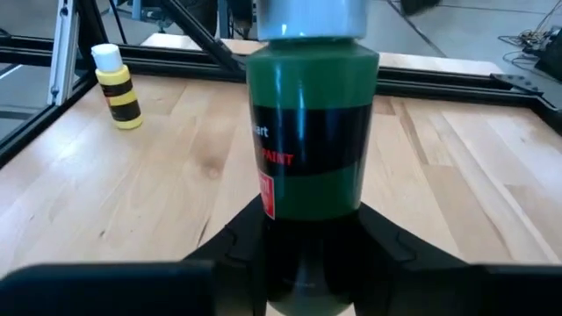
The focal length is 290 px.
Q1. Set the gripper width for the yellow bottle seen at [111, 71]: how wide is it? Answer in meters.
A1. 0.033 m

Q2. Please, the length of the yellow bottle seen at [111, 71]? Answer in meters.
A2. 0.102 m

Q3. depth check: the white cap seen at [291, 18] vs the yellow bottle seen at [111, 71], which is farther
A3. The yellow bottle

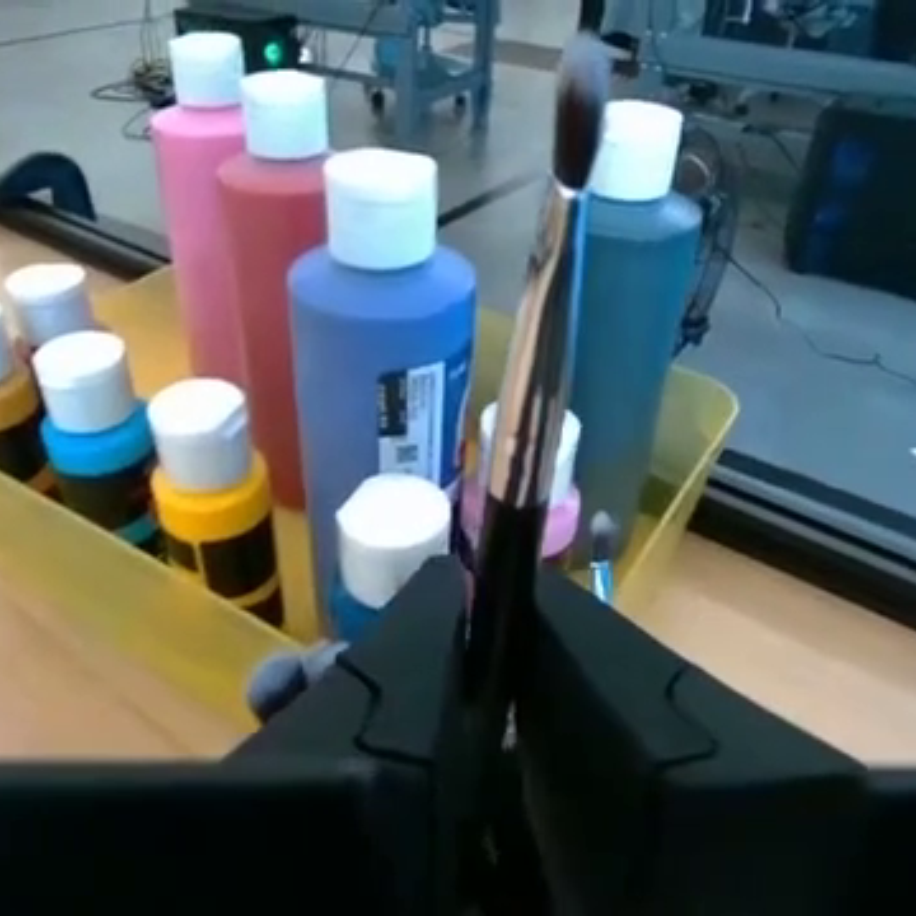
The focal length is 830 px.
Q4. Set the gripper width for the white cap seen at [377, 179]: how wide is it? Answer in meters.
A4. 0.026 m

Q5. depth check: the paintbrush seen at [535, 382] vs the white cap seen at [377, 179], which is farther
A5. The white cap

